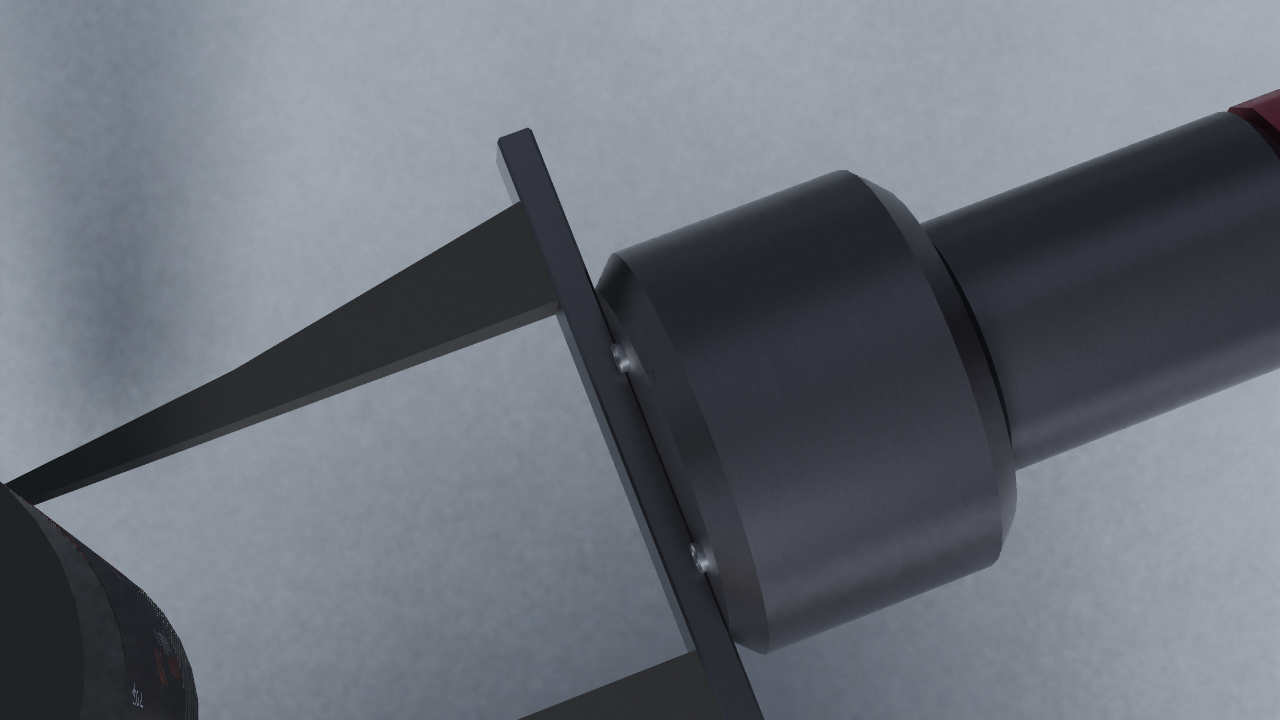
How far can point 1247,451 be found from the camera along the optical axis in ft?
1.973

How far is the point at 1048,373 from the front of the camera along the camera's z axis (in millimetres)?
417

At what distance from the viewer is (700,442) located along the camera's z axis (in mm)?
398

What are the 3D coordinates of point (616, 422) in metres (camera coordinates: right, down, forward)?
(-0.004, 0.010, 0.423)

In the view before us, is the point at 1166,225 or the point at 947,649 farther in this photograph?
the point at 947,649

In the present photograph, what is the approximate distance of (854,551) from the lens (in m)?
0.406

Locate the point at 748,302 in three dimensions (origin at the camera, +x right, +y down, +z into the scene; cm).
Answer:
(1.6, -0.9, 40.4)

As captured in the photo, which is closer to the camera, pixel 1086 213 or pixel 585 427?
pixel 1086 213

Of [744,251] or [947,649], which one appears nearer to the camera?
[744,251]

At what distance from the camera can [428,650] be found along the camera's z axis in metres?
0.597

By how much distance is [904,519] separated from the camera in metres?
0.405

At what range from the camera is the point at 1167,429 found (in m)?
0.602

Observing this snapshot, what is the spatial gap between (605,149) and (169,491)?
126mm

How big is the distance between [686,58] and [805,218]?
0.662ft

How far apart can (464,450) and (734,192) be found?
0.279 ft

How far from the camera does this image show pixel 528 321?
0.436 m

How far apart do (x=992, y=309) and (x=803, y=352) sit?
3.5 cm

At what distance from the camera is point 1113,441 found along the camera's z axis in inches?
23.68

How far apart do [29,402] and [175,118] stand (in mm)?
73

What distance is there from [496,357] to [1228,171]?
221 millimetres

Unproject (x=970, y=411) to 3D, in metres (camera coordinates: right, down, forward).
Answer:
(0.050, 0.008, 0.402)
